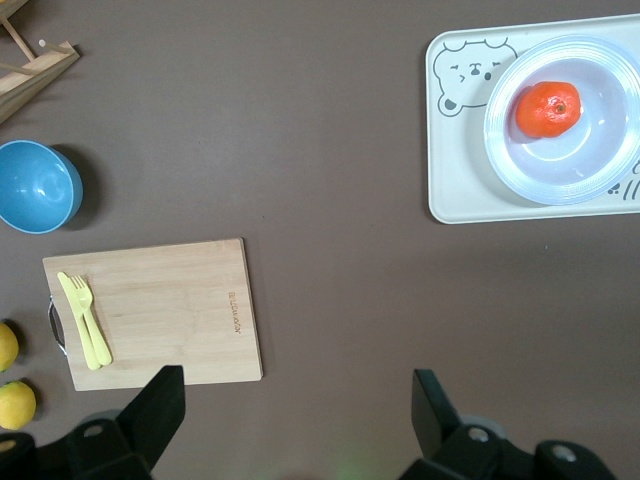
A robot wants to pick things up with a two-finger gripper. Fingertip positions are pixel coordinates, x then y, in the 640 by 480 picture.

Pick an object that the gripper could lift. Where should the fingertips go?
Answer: [[539, 77], [552, 143]]

